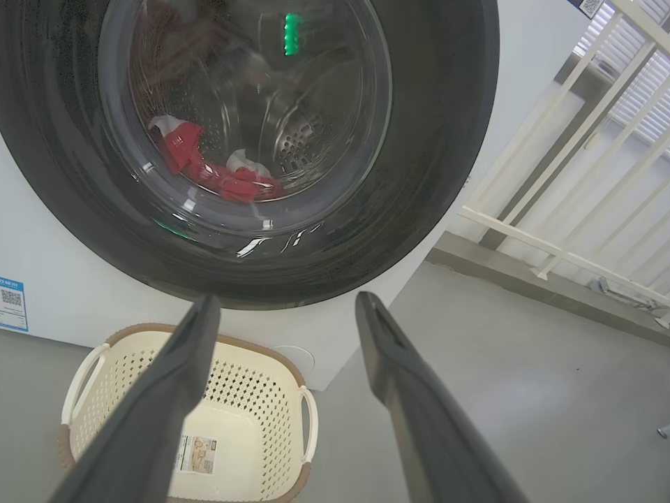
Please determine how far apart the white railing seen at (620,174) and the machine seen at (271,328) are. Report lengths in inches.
63.8 inches

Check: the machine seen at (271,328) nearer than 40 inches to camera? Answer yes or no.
yes

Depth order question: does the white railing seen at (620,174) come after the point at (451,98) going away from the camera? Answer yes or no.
yes

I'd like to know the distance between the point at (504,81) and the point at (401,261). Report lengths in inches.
8.6 inches

